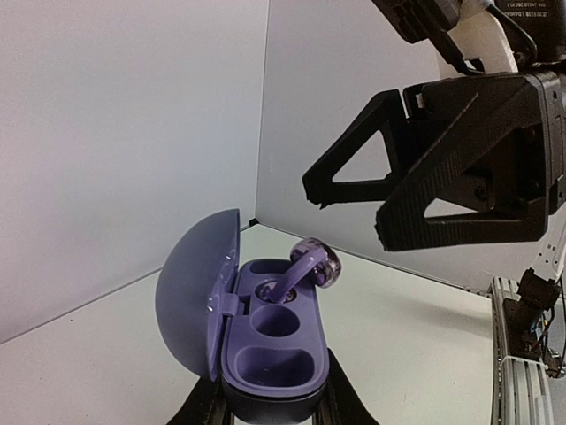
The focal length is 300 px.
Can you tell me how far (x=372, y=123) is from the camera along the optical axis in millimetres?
152

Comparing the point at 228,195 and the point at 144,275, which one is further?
the point at 228,195

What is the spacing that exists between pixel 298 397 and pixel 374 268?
0.713 meters

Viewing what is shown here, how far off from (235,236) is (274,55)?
827 millimetres

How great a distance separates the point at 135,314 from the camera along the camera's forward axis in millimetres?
495

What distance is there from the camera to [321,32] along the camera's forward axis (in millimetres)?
695

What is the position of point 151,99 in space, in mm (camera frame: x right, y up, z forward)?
(-248, 217, 546)

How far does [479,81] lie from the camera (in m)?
0.100

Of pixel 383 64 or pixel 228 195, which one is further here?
pixel 228 195

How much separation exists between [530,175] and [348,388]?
0.101m

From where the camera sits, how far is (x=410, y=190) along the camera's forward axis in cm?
8.5

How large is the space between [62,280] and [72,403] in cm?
25.4

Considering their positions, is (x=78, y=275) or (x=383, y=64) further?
(x=383, y=64)

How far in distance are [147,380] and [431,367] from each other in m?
0.448

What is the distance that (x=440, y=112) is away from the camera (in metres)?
0.134

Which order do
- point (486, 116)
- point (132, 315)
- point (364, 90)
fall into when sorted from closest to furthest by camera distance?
point (486, 116)
point (132, 315)
point (364, 90)

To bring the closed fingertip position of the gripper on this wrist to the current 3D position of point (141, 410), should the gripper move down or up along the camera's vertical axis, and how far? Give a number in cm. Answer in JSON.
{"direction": "down", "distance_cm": 21.7}

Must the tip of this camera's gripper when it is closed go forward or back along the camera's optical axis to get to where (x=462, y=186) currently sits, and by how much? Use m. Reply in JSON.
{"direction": "forward", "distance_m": 0.040}

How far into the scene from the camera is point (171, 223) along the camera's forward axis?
68.3 cm

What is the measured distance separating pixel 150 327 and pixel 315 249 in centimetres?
48.3

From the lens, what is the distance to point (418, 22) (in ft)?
0.368

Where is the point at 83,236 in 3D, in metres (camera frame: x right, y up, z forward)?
(-0.364, -0.056, 0.493)

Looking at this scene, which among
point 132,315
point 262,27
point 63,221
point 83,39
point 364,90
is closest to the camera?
point 83,39

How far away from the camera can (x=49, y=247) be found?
17.08 inches

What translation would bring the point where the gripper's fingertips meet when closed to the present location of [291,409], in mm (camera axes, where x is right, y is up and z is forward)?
(4, 6, -34)

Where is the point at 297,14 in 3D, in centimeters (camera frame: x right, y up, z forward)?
(6.3, 53.0, 71.1)

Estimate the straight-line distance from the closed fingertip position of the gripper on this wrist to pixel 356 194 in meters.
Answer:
0.099
